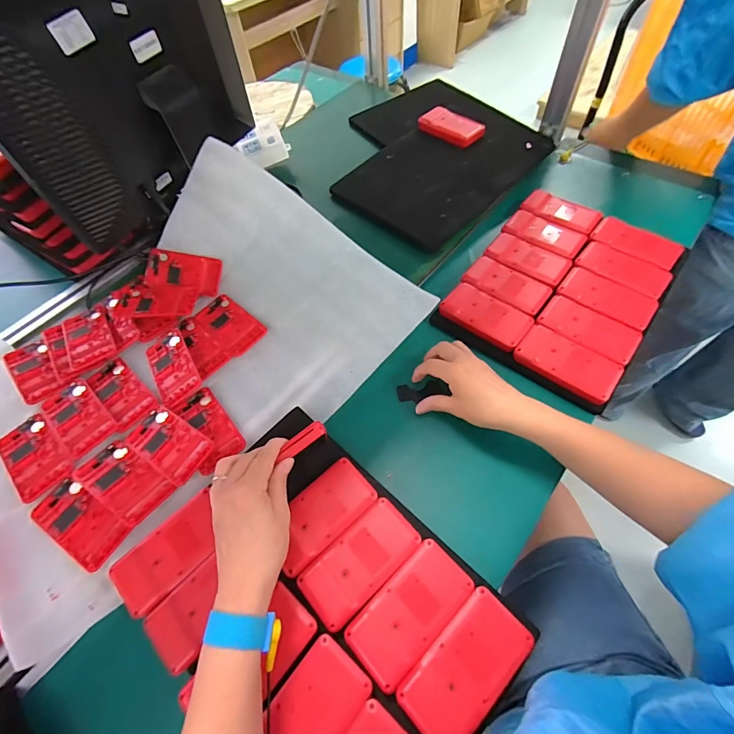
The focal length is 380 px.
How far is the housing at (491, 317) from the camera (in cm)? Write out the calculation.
Edges: (447, 295), (523, 337)
True size ≈ 12.3 cm
Size in the image = √((523 - 447)² + (337 - 295)²) = 87 px
Depth = focal length · true size / size in the image = 380 · 12.3 / 87 = 53.7 cm
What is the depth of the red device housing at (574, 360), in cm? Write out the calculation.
Edges: (521, 341), (614, 389)
True size ≈ 13.4 cm
Size in the image = √((614 - 521)² + (389 - 341)²) = 105 px
Depth = focal length · true size / size in the image = 380 · 13.4 / 105 = 48.5 cm
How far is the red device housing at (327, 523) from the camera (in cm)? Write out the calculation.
Edges: (283, 571), (373, 487)
True size ≈ 13.6 cm
Size in the image = √((373 - 283)² + (571 - 487)²) = 123 px
Depth = focal length · true size / size in the image = 380 · 13.6 / 123 = 42.0 cm
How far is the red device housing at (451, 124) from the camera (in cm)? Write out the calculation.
Edges: (422, 115), (479, 139)
True size ≈ 12.0 cm
Size in the image = √((479 - 422)² + (139 - 115)²) = 62 px
Depth = focal length · true size / size in the image = 380 · 12.0 / 62 = 73.5 cm
